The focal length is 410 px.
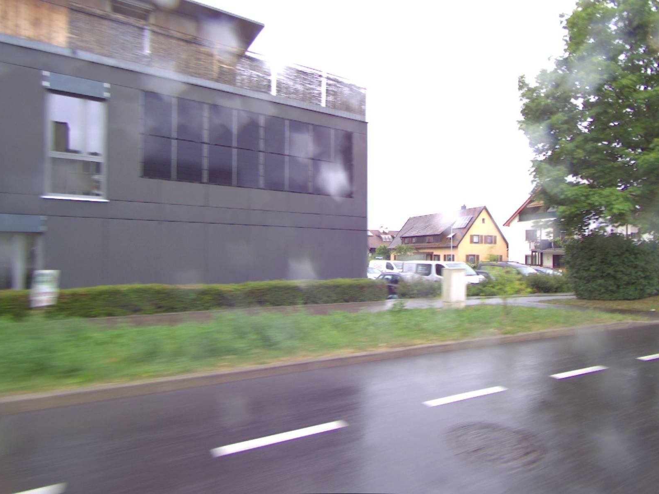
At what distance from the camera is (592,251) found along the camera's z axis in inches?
501

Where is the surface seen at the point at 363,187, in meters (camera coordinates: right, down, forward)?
(1.27, -2.11, 15.01)

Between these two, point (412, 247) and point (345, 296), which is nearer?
point (345, 296)

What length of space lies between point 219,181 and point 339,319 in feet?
21.7

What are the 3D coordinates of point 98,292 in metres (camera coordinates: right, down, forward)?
(-5.44, 1.03, 9.86)

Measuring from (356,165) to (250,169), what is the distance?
4018 millimetres

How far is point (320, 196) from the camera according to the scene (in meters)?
14.3

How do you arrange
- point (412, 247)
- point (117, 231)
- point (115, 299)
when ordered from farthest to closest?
point (412, 247)
point (117, 231)
point (115, 299)

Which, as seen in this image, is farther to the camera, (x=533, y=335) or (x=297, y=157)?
(x=297, y=157)

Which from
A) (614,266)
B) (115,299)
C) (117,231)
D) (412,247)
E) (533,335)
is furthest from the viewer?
(412,247)

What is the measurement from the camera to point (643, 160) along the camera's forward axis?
33.0 ft

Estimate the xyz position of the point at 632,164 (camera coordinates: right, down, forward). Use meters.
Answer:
(7.98, -2.10, 10.29)

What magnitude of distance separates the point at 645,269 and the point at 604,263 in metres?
1.13

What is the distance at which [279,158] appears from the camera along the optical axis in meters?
13.5

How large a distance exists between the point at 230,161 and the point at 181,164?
1.44 meters

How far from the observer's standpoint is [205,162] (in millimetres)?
12293

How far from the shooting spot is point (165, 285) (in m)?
10.5

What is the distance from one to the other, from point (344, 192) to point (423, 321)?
790 cm

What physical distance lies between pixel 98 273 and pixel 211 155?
14.3 feet

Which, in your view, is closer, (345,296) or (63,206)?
(63,206)

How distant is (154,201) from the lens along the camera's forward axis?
11657mm

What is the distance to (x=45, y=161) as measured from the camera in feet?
34.8

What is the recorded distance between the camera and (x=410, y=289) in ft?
50.2
